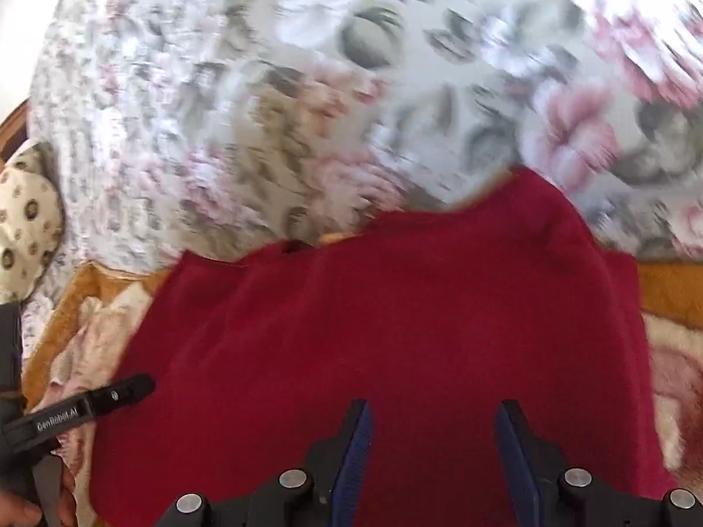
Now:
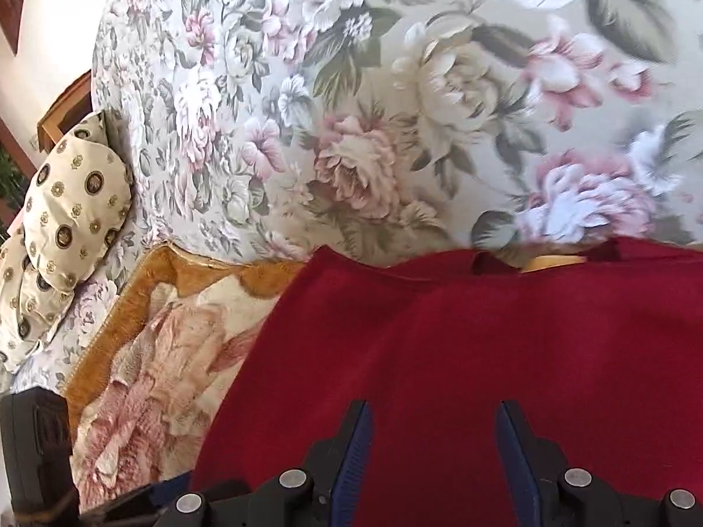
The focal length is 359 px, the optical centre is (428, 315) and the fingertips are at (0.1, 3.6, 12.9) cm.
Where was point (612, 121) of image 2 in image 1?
[356, 122]
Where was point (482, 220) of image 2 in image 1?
[289, 215]
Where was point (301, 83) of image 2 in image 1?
[172, 124]
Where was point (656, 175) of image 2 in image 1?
[394, 156]
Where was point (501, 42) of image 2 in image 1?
[283, 80]
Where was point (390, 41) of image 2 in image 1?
[221, 89]
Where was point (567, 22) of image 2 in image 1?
[324, 54]
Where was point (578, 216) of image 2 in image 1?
[348, 201]
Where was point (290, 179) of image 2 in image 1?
[170, 200]
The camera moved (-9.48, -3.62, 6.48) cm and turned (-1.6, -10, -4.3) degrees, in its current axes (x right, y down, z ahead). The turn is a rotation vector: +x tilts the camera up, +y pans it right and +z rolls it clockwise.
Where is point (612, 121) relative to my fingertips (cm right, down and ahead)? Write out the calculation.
Match in image 1: (356, 122)
Lens distortion: too large to triangulate
Depth ≈ 14.5 cm
Right of the camera ≈ 9.3 cm
Down from the camera ≈ -9.9 cm
From the fingertips = (right, down, depth) - fingertips = (9.3, -9.9, 14.5) - (0.1, 3.6, 12.9) = (9.2, -13.5, 1.6) cm
Would closing now pinch that exact spot? no
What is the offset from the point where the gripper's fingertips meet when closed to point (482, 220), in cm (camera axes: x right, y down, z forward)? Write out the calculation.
Match in image 1: (289, 215)
Lens distortion: too large to triangulate
Depth ≈ 22.1 cm
Right of the camera ≈ 3.5 cm
Down from the camera ≈ -6.0 cm
From the fingertips = (right, down, depth) - fingertips = (3.5, -6.0, 22.1) - (0.1, 3.6, 12.9) = (3.4, -9.6, 9.2) cm
Would closing now pinch that exact spot? no
